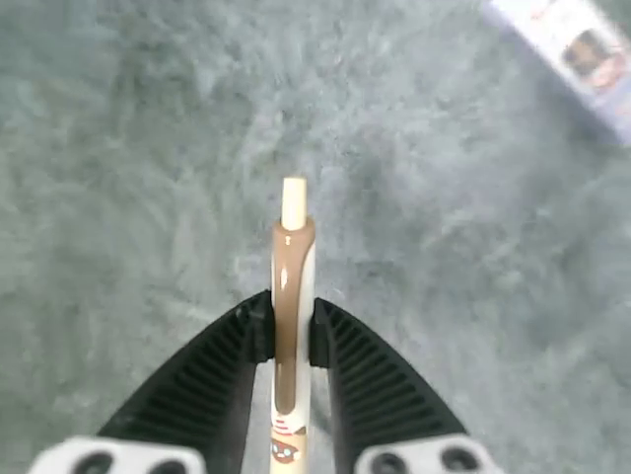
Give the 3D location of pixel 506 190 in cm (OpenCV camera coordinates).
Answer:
(6.0, -1.6, 14.8)

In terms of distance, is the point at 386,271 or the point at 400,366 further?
the point at 386,271

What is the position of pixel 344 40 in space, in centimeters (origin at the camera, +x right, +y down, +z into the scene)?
(0.6, -5.8, 13.2)

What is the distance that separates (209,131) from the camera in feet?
0.461

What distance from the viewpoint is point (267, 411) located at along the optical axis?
0.571ft

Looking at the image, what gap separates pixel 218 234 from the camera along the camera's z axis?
15.2 cm

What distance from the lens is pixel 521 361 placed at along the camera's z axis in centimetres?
17.0

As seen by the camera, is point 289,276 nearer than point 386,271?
Yes

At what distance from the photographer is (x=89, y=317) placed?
0.534 feet

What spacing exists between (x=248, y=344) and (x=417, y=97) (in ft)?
0.292

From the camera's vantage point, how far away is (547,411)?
0.177m

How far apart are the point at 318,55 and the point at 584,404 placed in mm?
165

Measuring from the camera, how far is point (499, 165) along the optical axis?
14.6cm

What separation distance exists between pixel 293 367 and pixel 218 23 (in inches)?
4.02

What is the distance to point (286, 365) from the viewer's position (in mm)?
127

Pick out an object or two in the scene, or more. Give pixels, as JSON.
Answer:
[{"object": "brown-and-cream pen", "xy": [293, 259]}]

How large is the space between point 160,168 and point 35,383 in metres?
0.102
